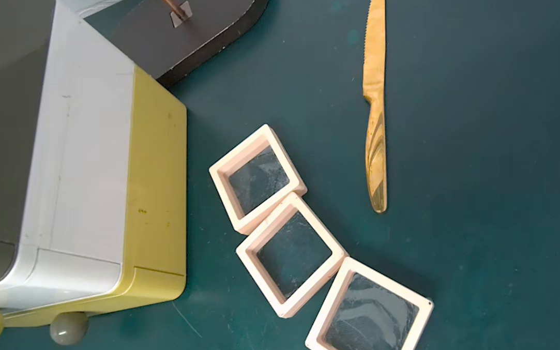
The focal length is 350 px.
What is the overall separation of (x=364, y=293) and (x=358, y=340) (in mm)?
33

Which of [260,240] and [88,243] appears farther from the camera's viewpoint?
[260,240]

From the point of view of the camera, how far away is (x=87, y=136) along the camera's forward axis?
0.27 m

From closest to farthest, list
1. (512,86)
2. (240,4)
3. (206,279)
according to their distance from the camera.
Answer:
(512,86) → (206,279) → (240,4)

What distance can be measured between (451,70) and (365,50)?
81 millimetres

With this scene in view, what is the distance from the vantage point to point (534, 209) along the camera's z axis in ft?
0.78

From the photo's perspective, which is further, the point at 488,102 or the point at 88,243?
the point at 488,102

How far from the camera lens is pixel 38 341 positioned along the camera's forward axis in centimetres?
37.5

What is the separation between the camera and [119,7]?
21.52 inches

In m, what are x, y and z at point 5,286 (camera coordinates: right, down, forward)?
(-0.158, 0.061, 0.208)

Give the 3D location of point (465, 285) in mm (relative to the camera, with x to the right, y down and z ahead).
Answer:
(135, 75, 236)

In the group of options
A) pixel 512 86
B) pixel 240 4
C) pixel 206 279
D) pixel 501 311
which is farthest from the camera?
pixel 240 4

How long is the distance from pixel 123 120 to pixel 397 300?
0.849ft

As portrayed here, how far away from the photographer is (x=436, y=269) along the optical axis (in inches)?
9.76

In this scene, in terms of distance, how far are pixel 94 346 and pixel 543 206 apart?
412 mm

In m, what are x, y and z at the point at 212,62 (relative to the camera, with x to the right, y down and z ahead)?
(-0.075, -0.117, 0.422)

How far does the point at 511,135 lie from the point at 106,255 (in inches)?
12.37

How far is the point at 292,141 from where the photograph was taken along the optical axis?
34.0 centimetres

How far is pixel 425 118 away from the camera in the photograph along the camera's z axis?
0.29 metres

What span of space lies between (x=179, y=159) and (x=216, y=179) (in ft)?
0.18

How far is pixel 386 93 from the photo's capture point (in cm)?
31.9

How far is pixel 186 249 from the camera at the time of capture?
34.2 centimetres

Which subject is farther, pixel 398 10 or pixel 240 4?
pixel 240 4
